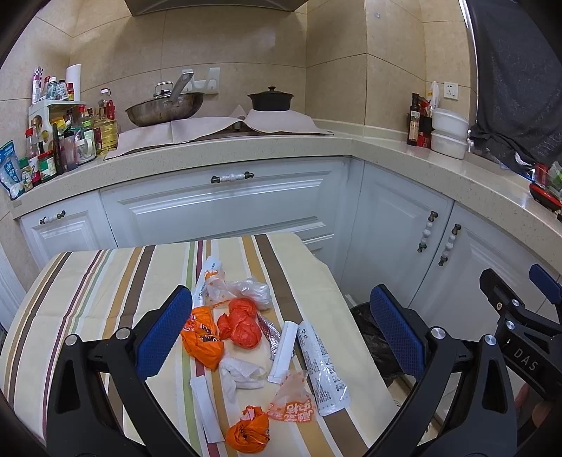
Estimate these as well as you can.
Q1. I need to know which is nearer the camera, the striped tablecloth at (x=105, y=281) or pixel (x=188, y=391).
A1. pixel (x=188, y=391)

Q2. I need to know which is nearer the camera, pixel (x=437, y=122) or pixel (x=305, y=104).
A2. pixel (x=437, y=122)

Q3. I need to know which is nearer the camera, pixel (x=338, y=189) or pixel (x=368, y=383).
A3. pixel (x=368, y=383)

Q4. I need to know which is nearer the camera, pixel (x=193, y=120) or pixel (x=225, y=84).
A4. pixel (x=193, y=120)

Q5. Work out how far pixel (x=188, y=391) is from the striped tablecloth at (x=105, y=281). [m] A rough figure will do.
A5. 0.32m

